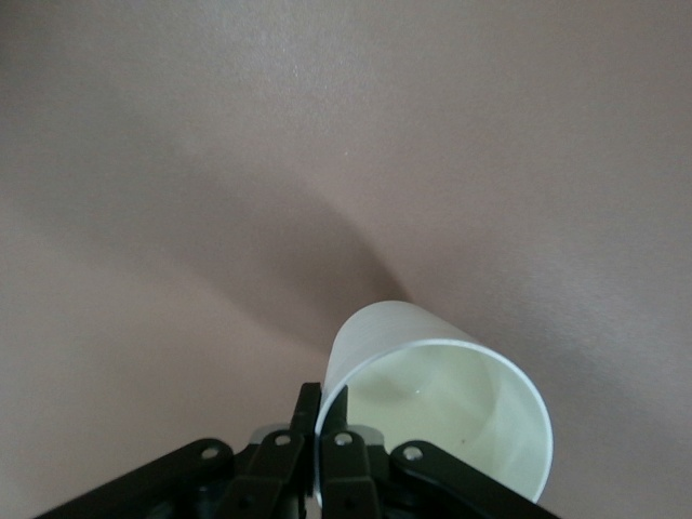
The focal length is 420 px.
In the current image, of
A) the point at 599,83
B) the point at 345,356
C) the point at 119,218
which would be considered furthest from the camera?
the point at 119,218

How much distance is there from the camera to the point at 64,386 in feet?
0.824

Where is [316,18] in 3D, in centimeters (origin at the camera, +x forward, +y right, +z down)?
(20.0, -1.6, -11.8)

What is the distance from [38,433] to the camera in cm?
25.9

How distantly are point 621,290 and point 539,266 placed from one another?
4.6cm

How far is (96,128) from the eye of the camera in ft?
0.709

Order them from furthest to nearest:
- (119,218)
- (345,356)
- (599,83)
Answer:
(119,218) > (599,83) > (345,356)

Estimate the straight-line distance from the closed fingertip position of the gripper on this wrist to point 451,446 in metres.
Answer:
0.063

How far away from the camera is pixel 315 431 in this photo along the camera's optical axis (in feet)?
0.428

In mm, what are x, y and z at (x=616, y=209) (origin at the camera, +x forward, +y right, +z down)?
(212, 137, -28)

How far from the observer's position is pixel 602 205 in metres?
0.213

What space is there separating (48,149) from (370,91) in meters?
0.172

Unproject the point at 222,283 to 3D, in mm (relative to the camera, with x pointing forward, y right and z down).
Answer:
(231, -70, 11)

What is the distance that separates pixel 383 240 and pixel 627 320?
140mm

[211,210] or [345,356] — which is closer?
[345,356]

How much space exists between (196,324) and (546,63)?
8.94 inches

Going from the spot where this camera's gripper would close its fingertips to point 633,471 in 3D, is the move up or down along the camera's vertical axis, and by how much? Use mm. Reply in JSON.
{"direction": "down", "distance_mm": 60}

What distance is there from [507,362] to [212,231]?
161 millimetres

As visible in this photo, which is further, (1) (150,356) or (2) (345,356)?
(1) (150,356)

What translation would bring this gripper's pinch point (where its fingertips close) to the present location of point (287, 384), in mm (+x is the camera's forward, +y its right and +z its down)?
(79, -26, 7)

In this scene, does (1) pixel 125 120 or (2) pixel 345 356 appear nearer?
(2) pixel 345 356

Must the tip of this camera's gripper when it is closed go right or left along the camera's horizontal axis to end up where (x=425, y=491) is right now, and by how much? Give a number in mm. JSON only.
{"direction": "right", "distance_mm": 29}

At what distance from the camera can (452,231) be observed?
21.9cm

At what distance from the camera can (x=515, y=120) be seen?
0.675 feet

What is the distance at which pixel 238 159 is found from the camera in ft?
0.710

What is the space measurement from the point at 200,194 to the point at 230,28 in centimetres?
8.3

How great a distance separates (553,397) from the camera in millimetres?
237
